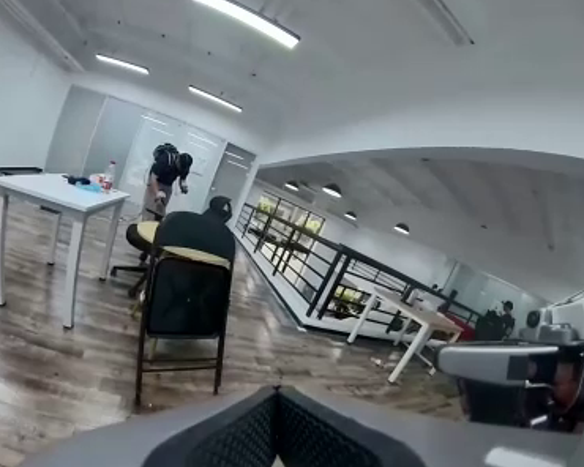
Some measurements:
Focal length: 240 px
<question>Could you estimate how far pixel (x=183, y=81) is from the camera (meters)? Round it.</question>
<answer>roughly 5.1m</answer>
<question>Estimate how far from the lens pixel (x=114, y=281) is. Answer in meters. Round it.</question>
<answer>roughly 1.7m</answer>
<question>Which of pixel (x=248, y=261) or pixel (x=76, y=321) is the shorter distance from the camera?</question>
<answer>pixel (x=76, y=321)</answer>
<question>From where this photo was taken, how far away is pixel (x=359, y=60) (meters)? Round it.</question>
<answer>roughly 3.2m</answer>
